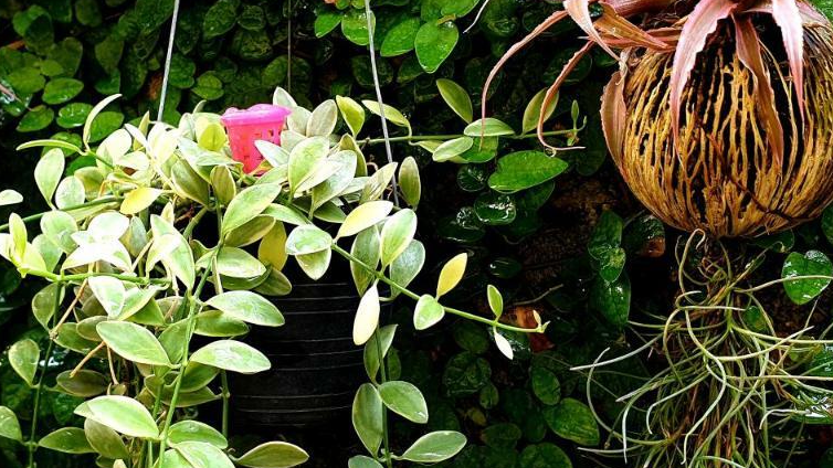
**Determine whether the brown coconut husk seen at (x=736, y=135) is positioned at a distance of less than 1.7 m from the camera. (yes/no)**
Yes.

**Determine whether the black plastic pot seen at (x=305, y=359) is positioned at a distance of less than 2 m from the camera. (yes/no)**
Yes.

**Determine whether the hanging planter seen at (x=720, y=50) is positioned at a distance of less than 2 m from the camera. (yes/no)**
Yes.

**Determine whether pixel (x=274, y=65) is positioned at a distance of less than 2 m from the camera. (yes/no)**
Yes.

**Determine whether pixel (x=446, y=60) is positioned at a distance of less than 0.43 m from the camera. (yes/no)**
No.

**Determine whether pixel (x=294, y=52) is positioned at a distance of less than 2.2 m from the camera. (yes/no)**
Yes.

